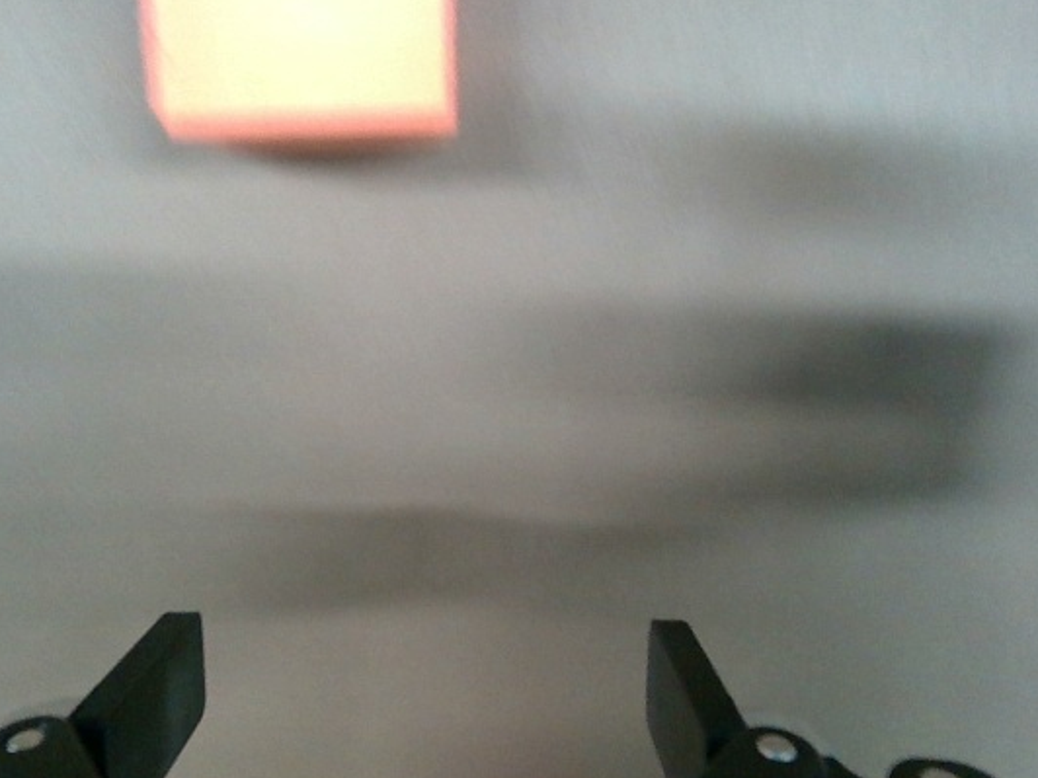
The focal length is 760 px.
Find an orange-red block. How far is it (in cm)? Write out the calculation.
Position in the image: (297, 12)
Edge pixels: (141, 20), (453, 20)
Apparent size = 453 - 141 = 312 px
Physical size ~ 6.2 cm
Depth = focal length * physical size / apparent size = 760 * 6.2 / 312 = 15.1 cm
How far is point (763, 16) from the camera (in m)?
0.215
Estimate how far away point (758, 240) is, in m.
0.228
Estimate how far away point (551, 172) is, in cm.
22.0
